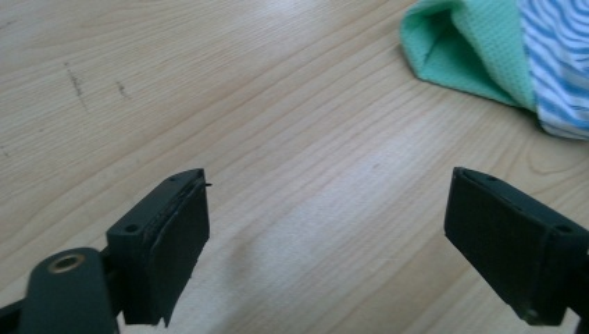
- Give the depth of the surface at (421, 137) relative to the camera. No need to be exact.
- 16 cm
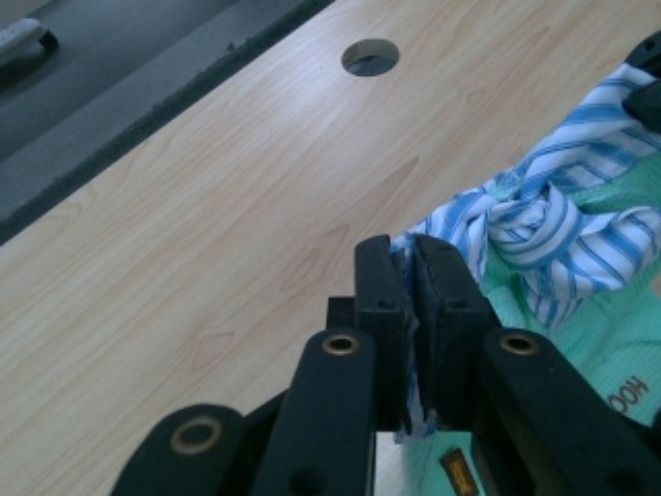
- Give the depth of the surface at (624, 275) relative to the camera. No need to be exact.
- 13 cm
